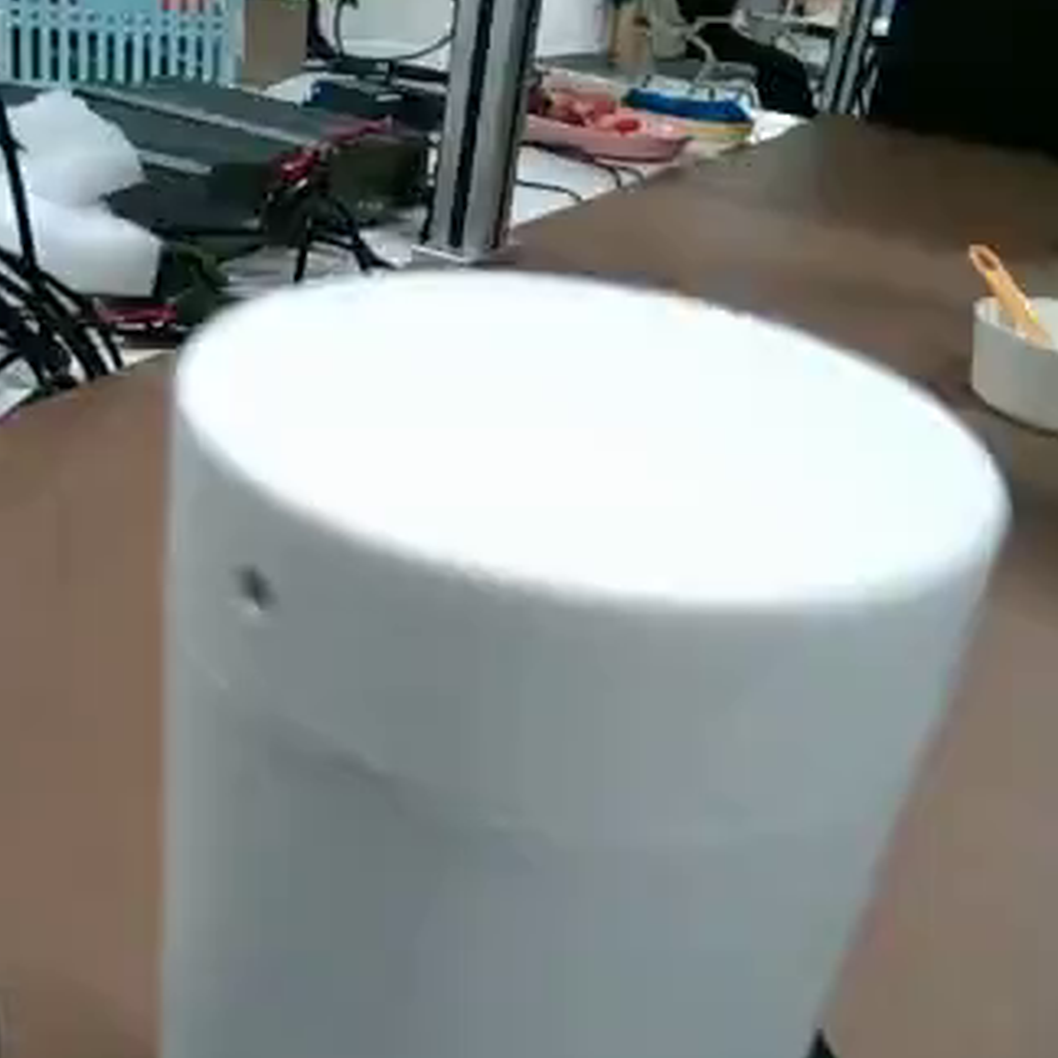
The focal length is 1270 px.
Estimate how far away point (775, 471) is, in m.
0.081
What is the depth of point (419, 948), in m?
0.082
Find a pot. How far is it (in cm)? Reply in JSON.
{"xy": [537, 782], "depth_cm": 7.3}
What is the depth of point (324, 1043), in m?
0.090
